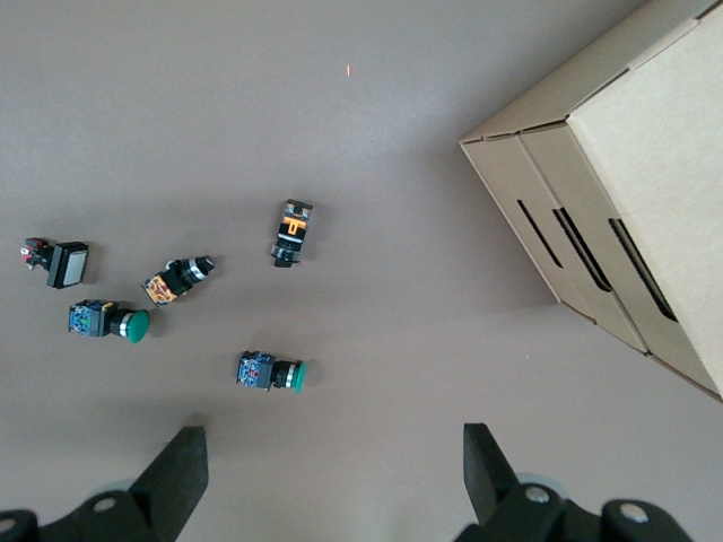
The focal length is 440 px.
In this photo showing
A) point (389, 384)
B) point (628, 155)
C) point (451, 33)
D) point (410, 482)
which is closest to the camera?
point (628, 155)

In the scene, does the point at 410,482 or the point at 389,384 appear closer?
the point at 389,384

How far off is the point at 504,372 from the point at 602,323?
16.0cm

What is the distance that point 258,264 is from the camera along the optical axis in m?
0.522

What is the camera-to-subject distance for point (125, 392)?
55.0 centimetres

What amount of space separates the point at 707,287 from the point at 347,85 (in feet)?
1.251

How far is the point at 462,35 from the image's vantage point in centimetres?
47.6

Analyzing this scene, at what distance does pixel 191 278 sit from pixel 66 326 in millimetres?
177

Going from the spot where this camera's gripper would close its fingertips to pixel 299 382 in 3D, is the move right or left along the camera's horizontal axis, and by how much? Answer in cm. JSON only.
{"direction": "left", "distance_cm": 6.8}

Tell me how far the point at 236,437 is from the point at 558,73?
56.8 cm

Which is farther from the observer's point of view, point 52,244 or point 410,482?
point 410,482

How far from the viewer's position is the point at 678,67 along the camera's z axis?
0.831ft

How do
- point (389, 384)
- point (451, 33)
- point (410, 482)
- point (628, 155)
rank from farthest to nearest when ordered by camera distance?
1. point (410, 482)
2. point (389, 384)
3. point (451, 33)
4. point (628, 155)

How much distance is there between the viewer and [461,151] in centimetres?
50.5

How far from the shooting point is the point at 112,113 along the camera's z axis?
0.473 meters

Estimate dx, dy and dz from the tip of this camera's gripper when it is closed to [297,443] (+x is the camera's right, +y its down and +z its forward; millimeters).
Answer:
(-78, 168, 417)

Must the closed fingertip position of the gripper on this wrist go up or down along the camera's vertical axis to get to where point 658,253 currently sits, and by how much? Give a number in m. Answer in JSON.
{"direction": "up", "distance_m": 0.072}

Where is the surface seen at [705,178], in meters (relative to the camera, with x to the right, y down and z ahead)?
(0.212, -0.058, 0.269)

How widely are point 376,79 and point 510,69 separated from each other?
0.150m

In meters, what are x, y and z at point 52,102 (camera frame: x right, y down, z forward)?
(-0.336, -0.184, 0.467)

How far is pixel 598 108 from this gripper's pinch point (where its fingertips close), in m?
0.236

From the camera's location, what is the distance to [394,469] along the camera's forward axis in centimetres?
59.9

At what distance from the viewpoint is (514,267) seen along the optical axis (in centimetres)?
54.1

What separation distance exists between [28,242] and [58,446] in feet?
0.891

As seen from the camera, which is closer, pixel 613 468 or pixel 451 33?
pixel 451 33

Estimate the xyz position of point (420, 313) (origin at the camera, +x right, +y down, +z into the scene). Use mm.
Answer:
(71, 51, 548)

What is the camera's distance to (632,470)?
2.042 feet
